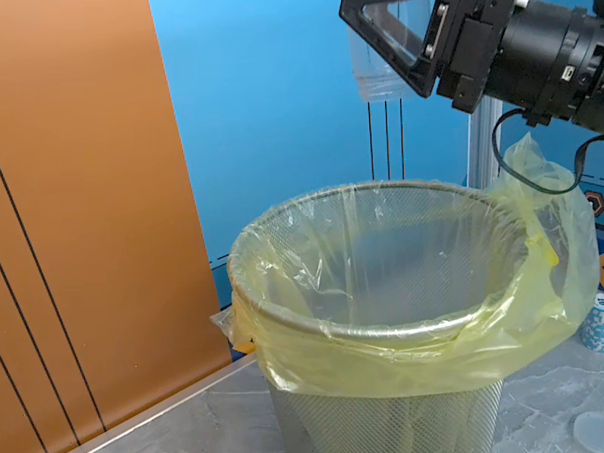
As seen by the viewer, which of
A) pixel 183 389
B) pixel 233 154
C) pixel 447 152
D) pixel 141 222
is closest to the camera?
pixel 141 222

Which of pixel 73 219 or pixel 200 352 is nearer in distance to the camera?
pixel 73 219

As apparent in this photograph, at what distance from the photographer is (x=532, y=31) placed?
271 mm

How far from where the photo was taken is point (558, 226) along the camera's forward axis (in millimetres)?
339

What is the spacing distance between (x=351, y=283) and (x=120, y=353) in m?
0.342

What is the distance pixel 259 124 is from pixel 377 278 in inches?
10.88

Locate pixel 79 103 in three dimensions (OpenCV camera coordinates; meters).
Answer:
(-0.248, -0.128, 0.548)

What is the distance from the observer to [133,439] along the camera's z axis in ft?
2.035

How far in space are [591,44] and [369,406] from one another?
25.9 centimetres

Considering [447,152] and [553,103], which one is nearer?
[553,103]

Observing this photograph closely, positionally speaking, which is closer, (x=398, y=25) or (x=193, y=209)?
(x=398, y=25)

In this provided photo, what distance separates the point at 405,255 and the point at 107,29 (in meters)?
0.407

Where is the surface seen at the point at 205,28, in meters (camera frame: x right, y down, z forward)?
(-0.119, -0.228, 0.603)

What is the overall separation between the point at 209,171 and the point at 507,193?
15.66 inches

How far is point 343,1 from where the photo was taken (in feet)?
1.004

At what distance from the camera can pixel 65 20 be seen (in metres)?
0.520

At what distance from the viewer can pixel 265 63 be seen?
66.0 centimetres

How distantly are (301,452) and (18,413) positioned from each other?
395mm

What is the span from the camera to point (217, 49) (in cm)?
61.8

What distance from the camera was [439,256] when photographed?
51.6 cm

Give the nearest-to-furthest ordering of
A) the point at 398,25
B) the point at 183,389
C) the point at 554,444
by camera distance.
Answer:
1. the point at 398,25
2. the point at 554,444
3. the point at 183,389

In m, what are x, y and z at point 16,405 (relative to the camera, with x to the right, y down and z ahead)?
(-0.356, 0.210, 0.597)

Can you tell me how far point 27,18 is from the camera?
50.1cm
